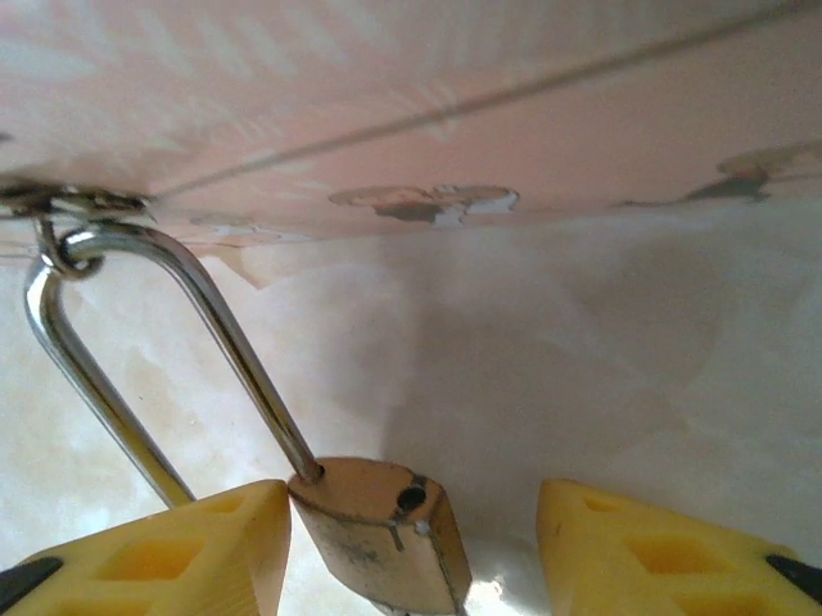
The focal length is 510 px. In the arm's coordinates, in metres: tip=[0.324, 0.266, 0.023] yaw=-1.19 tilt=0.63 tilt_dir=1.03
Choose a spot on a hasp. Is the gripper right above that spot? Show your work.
Hasp: at (64, 200)
Going straight down, the gripper lands at: (414, 504)
Offset right in the image ≈ -0.023 m
Offset up in the image ≈ 0.047 m
Image right, in the arm's axes = (cos(yaw), sin(yaw)) = (cos(-1.19), sin(-1.19)) = (0.372, -0.928)
Image up, in the arm's axes = (-sin(yaw), cos(yaw)) = (0.928, 0.372)
Move = offset right × image right + offset up × image up = -0.023 × (0.372, -0.928) + 0.047 × (0.928, 0.372) = (0.035, 0.039) m
Target = tip + move = (0.324, 0.266) + (0.035, 0.039) = (0.359, 0.305) m
Distance to move = √(0.035² + 0.039²) = 0.052 m
Lined up (within 0.02 m)? 0.052 ≥ 0.02, so no
